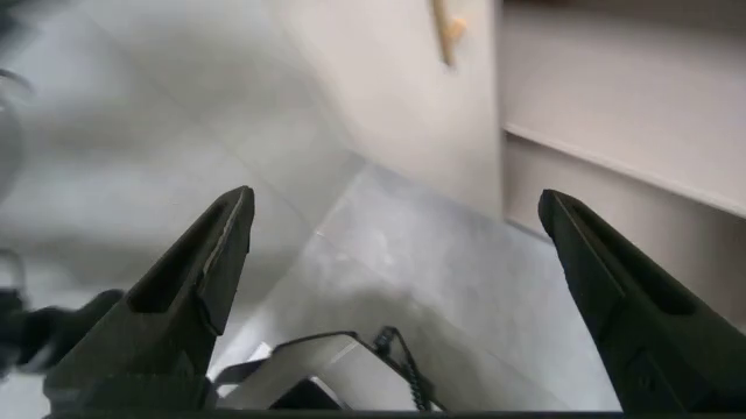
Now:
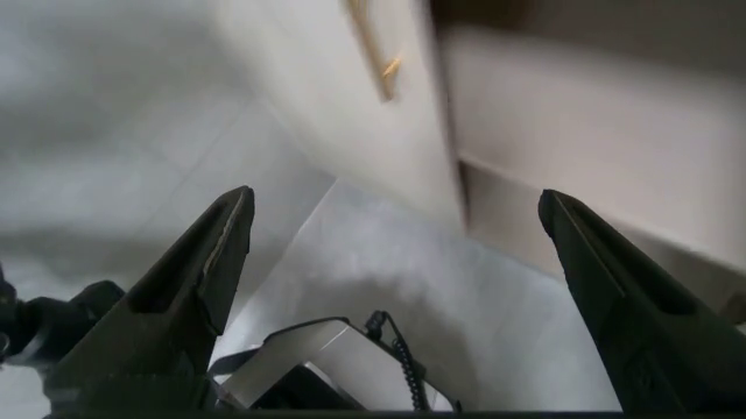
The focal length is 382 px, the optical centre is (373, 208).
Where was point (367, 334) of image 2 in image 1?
[376, 350]
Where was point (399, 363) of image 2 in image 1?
[407, 383]
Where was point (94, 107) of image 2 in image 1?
[133, 101]
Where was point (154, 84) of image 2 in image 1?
[191, 84]
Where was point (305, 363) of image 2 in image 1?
[312, 378]
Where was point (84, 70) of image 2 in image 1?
[129, 65]
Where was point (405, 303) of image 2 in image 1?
[414, 319]
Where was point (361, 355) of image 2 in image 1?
[369, 371]
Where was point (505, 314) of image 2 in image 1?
[516, 334]
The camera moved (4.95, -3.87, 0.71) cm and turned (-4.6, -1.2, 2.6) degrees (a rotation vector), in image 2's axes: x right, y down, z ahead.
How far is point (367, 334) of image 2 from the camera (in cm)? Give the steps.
Match in image 1: (376, 350)
Lens distortion: small
With the camera's turn undone = (376, 350) rotated by (4.6, 1.2, -2.6) degrees = (389, 316)
Disparity in x = 389 - 367 = 22 px
Pixels from centre = 389 - 373 = 16 px
Depth = (focal length × move right - pixels from centre × move ahead) / disparity = (382 × 4.95 - 16 × 0.71) / 22 = (1890.9 - 11.36) / 22 = 1879.54 / 22 = 85.4 cm
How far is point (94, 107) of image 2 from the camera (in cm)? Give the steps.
Match in image 1: (133, 101)
Lens distortion: small
With the camera's turn undone = (133, 101) rotated by (4.6, 1.2, -2.6) degrees = (133, 80)
Disparity in x = 133 - 94 = 39 px
Pixels from centre = 133 - 373 = -240 px
Depth = (focal length × move right - pixels from centre × move ahead) / disparity = (382 × 4.95 - (-240) × 0.71) / 39 = (1890.9 - (-170.4)) / 39 = 2061.3 / 39 = 52.9 cm
